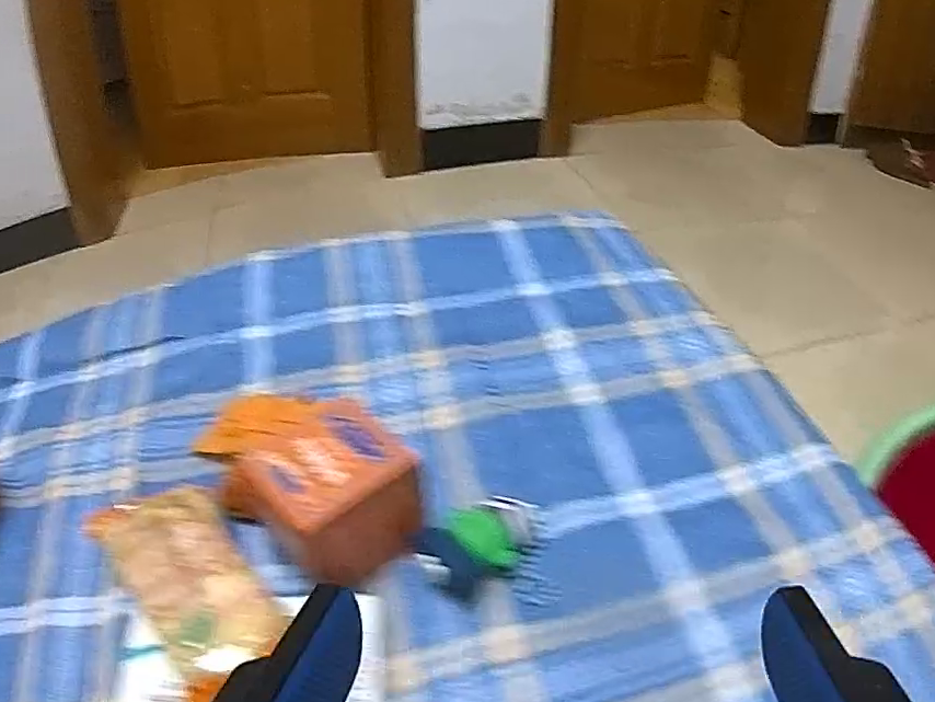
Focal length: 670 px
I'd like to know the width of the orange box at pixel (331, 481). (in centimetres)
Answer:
6.1 centimetres.
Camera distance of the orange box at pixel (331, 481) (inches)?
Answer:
8.1 inches.
